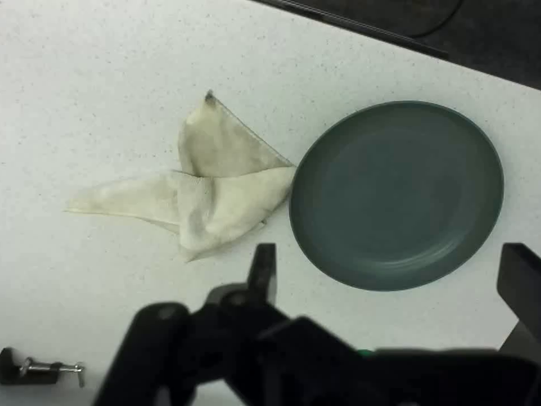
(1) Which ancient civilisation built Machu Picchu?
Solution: Machu Picchu was built by the Inca.
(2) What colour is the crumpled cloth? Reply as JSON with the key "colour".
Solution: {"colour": "cream"}
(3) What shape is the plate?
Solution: Round, slightly oval in view
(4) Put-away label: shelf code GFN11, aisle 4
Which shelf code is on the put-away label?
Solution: GFN11
(5) Depth to the spot at (71,299), please. In m, please. Leave out the unit.
Solution: 0.608
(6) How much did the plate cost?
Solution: The photo can't show what the plate cost.
(7) From where this photo was taken, how far away is the spot at (224,388), in m? Leave out the unit.
Solution: 0.668
(8) From this vantage point, how far off is the dark green round plate seen at (399,192), in m? Leave out the unit.
Solution: 0.499
(9) Tell me the depth offset from the crumpled cream cloth seen at (219,209) to the spot at (482,340). In m, please. Leave out the unit.
Solution: 0.112
